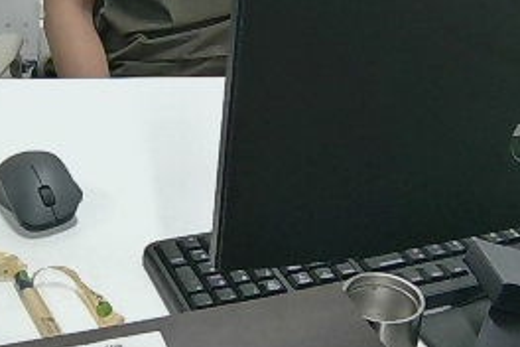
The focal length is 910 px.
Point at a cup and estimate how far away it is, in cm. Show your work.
Pixel: (387, 300)
Opposite edges: (371, 272), (414, 345)
Size in pixels = √((414 − 371)² + (345 − 272)²) = 85 px
Actual size ≈ 5.9 cm
Depth = focal length × actual size / size in pixels = 910 × 5.9 / 85 = 63.2 cm
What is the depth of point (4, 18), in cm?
227.5
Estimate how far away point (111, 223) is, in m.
0.794
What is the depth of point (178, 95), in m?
1.038
